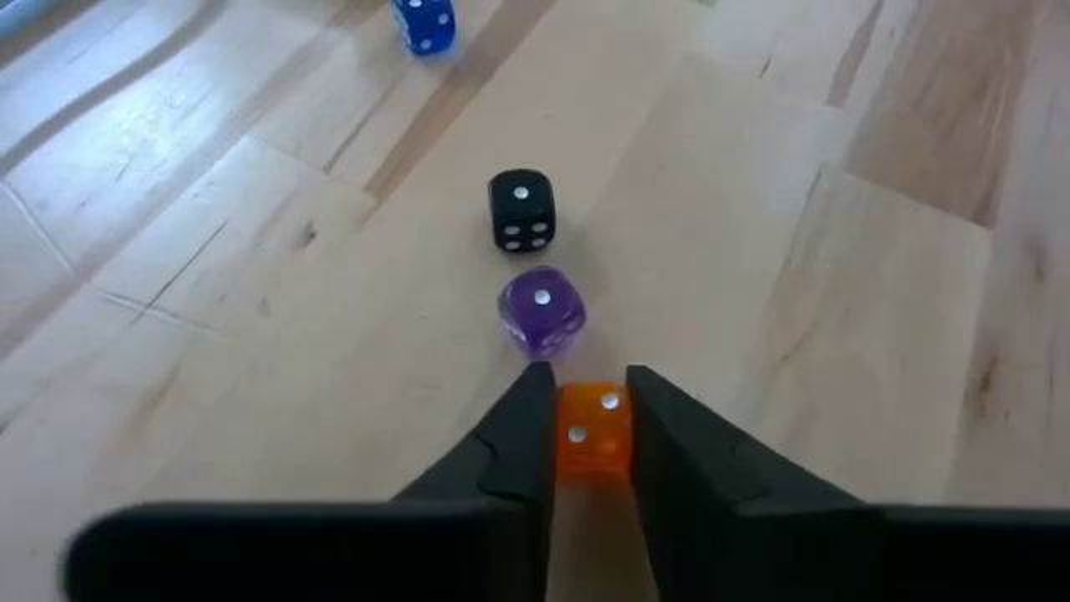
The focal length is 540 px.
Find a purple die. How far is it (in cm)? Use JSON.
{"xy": [544, 313], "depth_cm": 9.9}
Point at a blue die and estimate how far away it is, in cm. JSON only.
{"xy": [425, 25], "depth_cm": 13.7}
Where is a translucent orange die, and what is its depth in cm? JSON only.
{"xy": [589, 437], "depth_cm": 9.2}
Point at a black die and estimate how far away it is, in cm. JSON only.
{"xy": [522, 211], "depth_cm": 11.0}
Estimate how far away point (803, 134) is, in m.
0.132
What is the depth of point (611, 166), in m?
0.126
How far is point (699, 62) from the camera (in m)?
0.142
